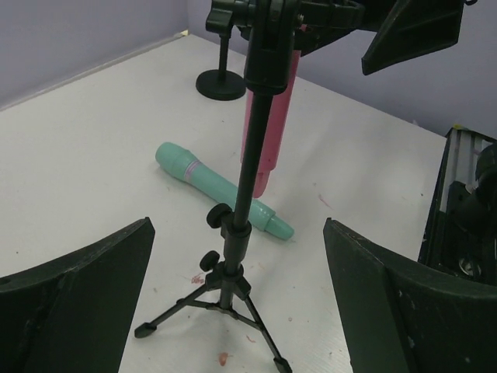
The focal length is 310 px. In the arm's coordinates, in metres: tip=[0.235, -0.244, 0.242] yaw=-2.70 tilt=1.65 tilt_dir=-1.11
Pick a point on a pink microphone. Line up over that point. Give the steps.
Pink microphone: at (280, 105)
Where the gripper would land: (216, 363)
Gap right in the image ≈ 0.027 m
Gap up in the image ≈ 0.109 m
Image right, in the arm's axes = (cos(yaw), sin(yaw)) = (cos(-2.70), sin(-2.70)) = (-0.904, -0.427)
Image up, in the arm's axes = (-sin(yaw), cos(yaw)) = (0.427, -0.904)
Move = gap right * image right + gap up * image up = 0.027 * (-0.904, -0.427) + 0.109 * (0.427, -0.904) = (0.022, -0.110) m
Goal = tip + move = (0.235, -0.244) + (0.022, -0.110) = (0.257, -0.354) m
Distance to move = sqrt(0.022^2 + (-0.110)^2) = 0.112 m
Lined up already (within 0.02 m)? 0.112 >= 0.02, so no
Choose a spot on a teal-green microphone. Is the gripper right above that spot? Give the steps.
Teal-green microphone: at (176, 161)
Where the gripper would land: (216, 363)
Gap right in the image ≈ -0.081 m
Gap up in the image ≈ 0.250 m
Image right, in the arm's axes = (cos(yaw), sin(yaw)) = (cos(-2.70), sin(-2.70)) = (-0.904, -0.427)
Image up, in the arm's axes = (-sin(yaw), cos(yaw)) = (0.427, -0.904)
Move = gap right * image right + gap up * image up = -0.081 * (-0.904, -0.427) + 0.250 * (0.427, -0.904) = (0.180, -0.191) m
Goal = tip + move = (0.235, -0.244) + (0.180, -0.191) = (0.415, -0.435) m
Distance to move = sqrt(0.180^2 + (-0.191)^2) = 0.262 m
Lined up (within 0.02 m)? 0.262 >= 0.02, so no
